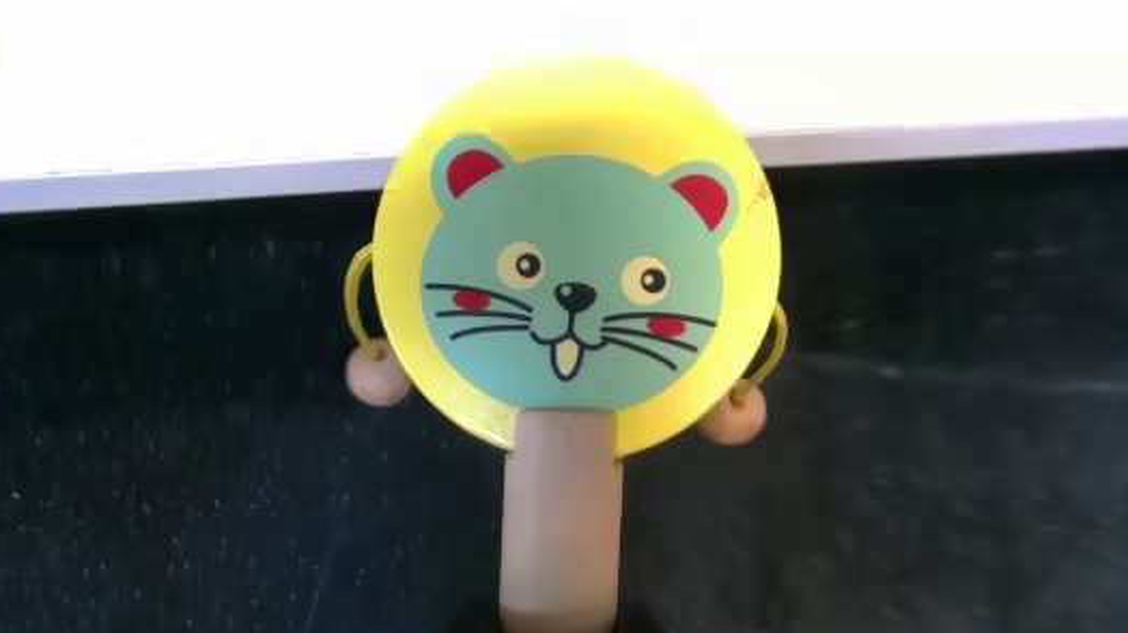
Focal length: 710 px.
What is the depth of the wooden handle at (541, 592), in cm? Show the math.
True size ≈ 1.5 cm
Opposite edges: (500, 591), (616, 595)
Size in pixels = √((616 - 500)² + (595 - 591)²) = 116 px
Depth = focal length × true size / size in pixels = 710 × 1.5 / 116 = 9.2 cm
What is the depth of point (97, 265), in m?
0.227
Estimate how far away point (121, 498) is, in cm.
20.7
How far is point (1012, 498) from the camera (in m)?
0.214
